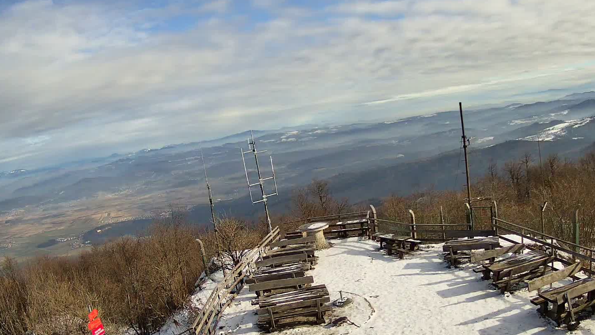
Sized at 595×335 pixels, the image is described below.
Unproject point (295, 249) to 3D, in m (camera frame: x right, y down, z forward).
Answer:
(-0.09, 4.26, 20.49)

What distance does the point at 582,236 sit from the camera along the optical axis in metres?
25.4

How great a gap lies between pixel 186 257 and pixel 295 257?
31.3 metres

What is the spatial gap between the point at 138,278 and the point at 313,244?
2702 cm

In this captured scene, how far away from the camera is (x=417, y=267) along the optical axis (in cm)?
1769

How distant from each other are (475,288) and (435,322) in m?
3.10

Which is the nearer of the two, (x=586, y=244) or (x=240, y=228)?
(x=586, y=244)

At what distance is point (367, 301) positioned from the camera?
14893 millimetres

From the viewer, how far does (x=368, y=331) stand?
12.4 meters

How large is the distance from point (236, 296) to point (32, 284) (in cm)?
2630

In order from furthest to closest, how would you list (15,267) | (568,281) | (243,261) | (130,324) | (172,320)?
(15,267), (130,324), (172,320), (243,261), (568,281)

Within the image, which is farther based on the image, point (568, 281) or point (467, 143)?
point (467, 143)

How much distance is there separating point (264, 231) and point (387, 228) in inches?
586

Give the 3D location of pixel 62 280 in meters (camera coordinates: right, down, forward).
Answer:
(-28.89, 13.92, 49.40)

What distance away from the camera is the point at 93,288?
45.3m

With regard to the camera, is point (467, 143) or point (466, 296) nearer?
point (466, 296)

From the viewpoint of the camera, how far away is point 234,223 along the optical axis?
2814 centimetres

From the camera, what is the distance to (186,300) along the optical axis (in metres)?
28.5

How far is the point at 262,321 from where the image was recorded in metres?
14.0

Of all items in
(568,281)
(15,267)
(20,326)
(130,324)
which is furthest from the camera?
(15,267)

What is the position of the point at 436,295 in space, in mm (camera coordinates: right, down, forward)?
(5068, 4645, 14302)

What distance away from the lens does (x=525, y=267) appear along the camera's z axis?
13678mm

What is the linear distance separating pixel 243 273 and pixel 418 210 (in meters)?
31.4
